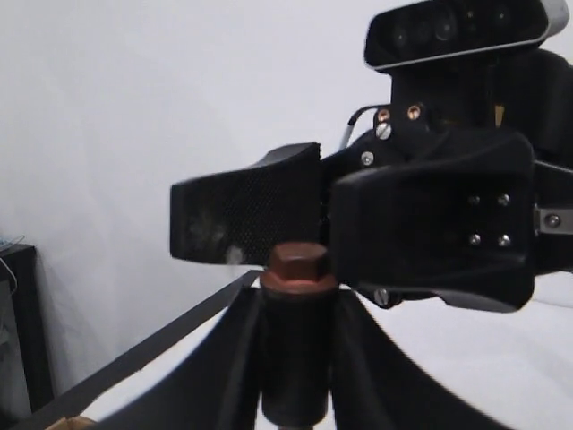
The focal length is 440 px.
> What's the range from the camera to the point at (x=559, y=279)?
70 cm
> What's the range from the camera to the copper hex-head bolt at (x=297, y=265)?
10 cm
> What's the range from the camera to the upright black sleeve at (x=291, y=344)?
10 cm
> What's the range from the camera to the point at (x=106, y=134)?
106 cm
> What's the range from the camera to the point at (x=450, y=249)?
13 cm
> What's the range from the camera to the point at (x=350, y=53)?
73 cm
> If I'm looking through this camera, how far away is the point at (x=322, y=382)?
10 cm
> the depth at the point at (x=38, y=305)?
136 cm
